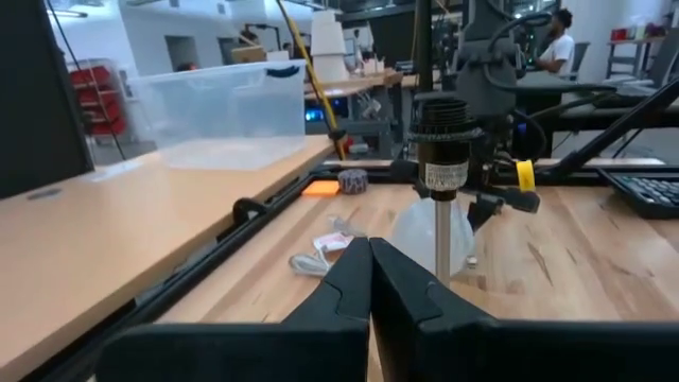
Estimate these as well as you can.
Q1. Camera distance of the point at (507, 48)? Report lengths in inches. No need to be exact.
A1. 14 in

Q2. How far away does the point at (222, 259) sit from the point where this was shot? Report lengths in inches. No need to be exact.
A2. 18 in

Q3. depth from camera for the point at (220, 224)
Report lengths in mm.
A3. 539 mm

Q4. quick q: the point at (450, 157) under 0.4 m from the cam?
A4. yes

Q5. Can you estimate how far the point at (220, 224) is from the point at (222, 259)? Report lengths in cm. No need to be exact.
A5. 10 cm

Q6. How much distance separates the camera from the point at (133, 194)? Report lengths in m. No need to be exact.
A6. 0.72 m

